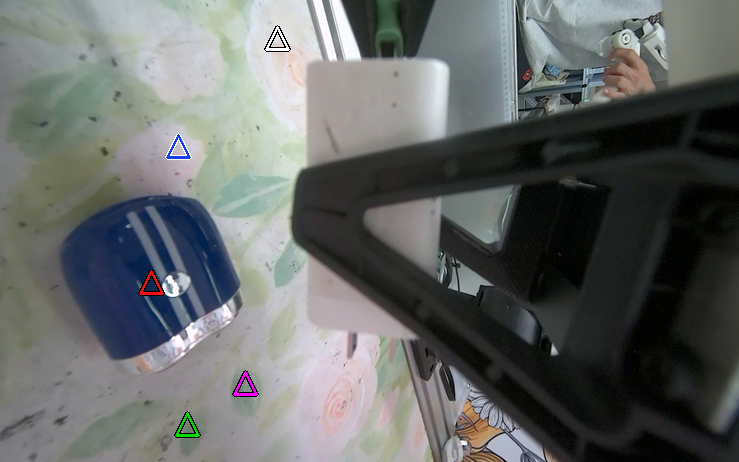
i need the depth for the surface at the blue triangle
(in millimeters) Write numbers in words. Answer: one hundred fifty-five millimetres
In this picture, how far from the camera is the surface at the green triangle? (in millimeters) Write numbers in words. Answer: one hundred eighty millimetres
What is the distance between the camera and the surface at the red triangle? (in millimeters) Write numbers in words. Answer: one hundred twenty-eight millimetres
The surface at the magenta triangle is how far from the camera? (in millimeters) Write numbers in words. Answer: two hundred five millimetres
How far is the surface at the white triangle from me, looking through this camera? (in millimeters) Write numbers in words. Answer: one hundred eighty-seven millimetres
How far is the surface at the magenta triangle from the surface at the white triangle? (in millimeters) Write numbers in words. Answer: two hundred twelve millimetres
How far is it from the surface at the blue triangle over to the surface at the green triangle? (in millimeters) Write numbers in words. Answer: one hundred forty-five millimetres
